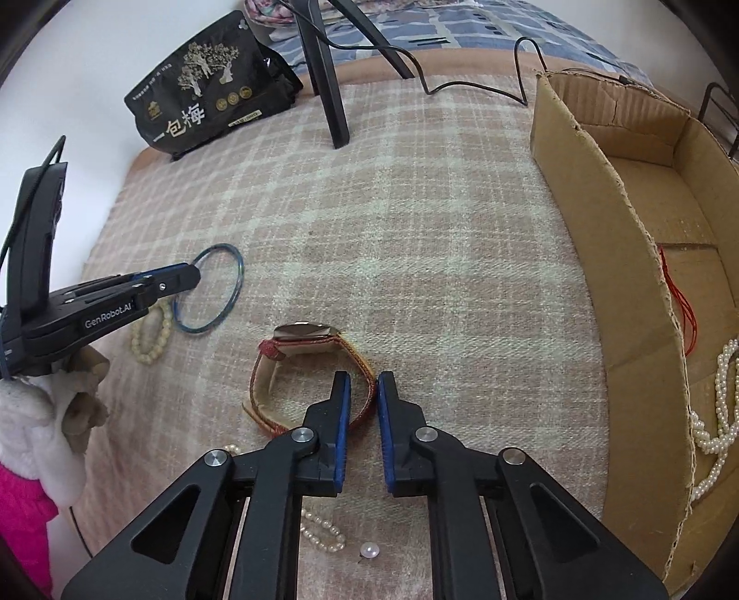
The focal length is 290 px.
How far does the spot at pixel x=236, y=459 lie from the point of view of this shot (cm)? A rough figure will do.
~7 centimetres

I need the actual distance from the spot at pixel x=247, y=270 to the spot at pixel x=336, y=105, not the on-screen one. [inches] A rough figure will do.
~6 inches

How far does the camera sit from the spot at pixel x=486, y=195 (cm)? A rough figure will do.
~15 centimetres

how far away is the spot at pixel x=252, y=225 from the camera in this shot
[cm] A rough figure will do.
~19 centimetres

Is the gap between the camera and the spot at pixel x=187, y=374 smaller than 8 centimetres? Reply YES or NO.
NO

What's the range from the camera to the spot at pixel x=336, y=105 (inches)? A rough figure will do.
~7 inches

